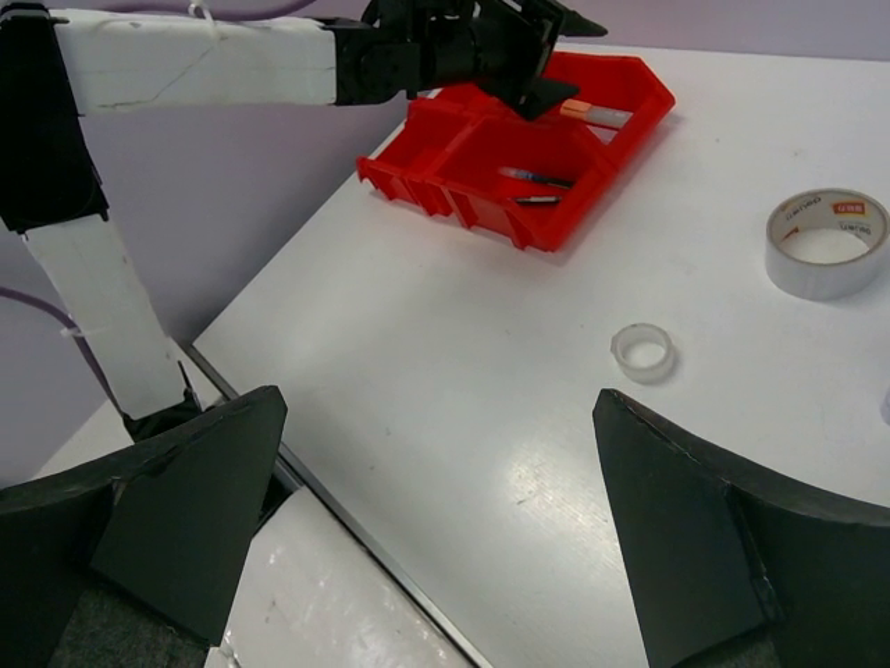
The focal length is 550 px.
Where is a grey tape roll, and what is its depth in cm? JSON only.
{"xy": [851, 212], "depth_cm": 45.6}
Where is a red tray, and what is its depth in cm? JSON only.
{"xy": [459, 138], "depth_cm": 65.7}
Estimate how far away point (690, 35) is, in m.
0.68
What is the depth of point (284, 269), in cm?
79.3
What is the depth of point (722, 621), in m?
0.08
